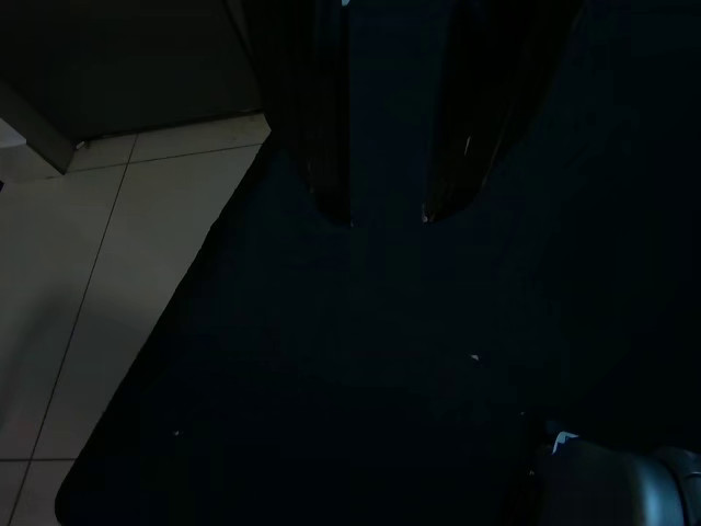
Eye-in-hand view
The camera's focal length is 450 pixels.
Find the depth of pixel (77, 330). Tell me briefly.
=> 875 mm or so.
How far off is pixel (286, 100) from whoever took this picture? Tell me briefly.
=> It's about 67 mm away.
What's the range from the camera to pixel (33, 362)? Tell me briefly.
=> 877 mm from the camera.
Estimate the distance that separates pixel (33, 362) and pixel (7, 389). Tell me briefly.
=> approx 71 mm
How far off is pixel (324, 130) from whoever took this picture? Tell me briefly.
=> I'd estimate 71 mm.
